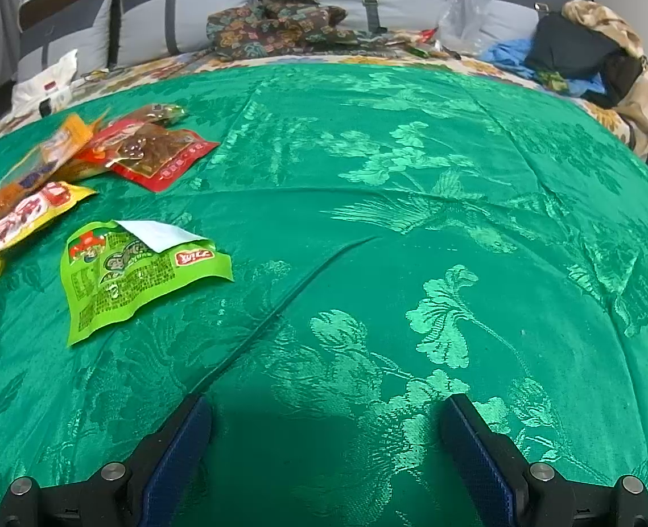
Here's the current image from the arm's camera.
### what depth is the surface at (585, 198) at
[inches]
8.2 in

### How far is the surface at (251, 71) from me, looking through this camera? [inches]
16.9 in

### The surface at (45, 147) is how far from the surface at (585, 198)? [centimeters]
46.0 cm

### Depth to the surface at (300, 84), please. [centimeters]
36.9 cm

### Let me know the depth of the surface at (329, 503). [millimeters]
90 mm

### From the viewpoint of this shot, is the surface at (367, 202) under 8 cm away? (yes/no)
No

